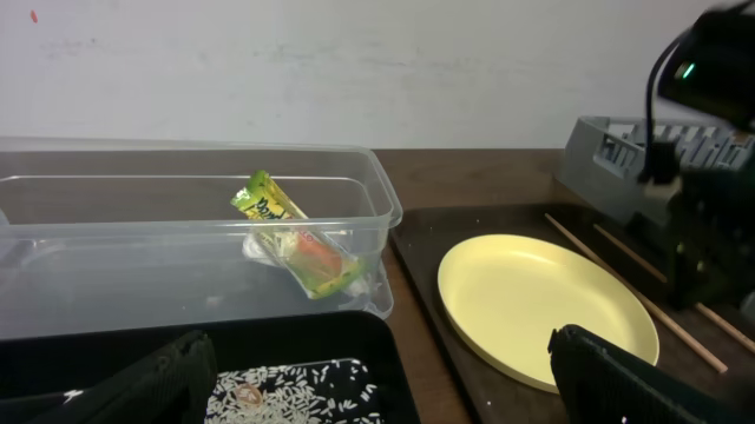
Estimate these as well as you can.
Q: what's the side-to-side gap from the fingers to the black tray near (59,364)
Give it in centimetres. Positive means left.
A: 19.4
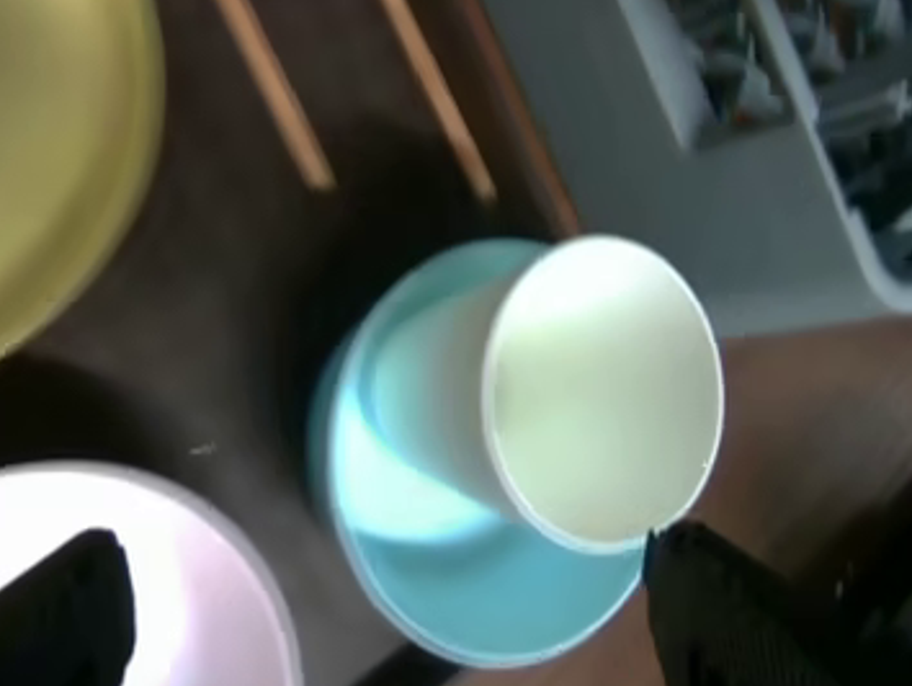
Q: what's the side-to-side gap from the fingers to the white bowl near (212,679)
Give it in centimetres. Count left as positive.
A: 4.2
